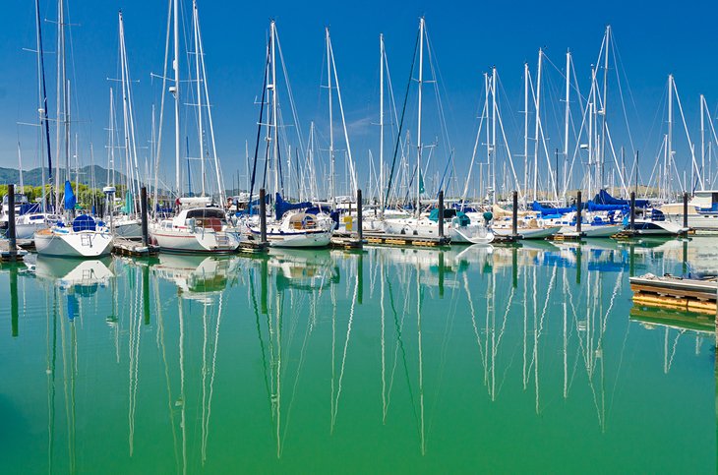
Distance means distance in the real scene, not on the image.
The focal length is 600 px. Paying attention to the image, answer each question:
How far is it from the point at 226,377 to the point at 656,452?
234 inches

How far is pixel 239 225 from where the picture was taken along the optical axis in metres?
35.9

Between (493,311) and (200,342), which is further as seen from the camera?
(493,311)

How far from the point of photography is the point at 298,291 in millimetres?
17984

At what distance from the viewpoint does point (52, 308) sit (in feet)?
49.2

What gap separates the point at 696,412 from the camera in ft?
25.3

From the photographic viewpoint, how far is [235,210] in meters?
47.9

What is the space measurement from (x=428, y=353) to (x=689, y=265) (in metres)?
17.9

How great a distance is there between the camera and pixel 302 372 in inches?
377

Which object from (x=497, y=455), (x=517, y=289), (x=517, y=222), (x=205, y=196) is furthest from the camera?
(x=517, y=222)

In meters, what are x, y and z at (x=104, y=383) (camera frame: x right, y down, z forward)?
(-3.75, 2.15, 8.88)

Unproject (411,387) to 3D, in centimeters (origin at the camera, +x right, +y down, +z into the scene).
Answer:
(77, 221, 882)

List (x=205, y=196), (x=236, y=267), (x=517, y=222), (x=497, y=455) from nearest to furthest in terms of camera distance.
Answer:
(x=497, y=455)
(x=236, y=267)
(x=205, y=196)
(x=517, y=222)

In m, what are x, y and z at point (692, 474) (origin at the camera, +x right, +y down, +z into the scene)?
(3.43, 2.44, 6.18)

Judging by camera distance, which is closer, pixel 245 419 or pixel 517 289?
pixel 245 419

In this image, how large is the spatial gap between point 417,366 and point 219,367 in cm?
324

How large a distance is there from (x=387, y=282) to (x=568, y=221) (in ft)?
81.3

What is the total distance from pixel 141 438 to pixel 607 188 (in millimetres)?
53153

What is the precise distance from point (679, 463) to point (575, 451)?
1.04 m

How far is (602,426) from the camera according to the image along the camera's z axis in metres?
7.37

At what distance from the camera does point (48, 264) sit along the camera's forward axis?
24.9 metres

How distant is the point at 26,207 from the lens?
5503cm

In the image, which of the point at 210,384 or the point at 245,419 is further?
the point at 210,384
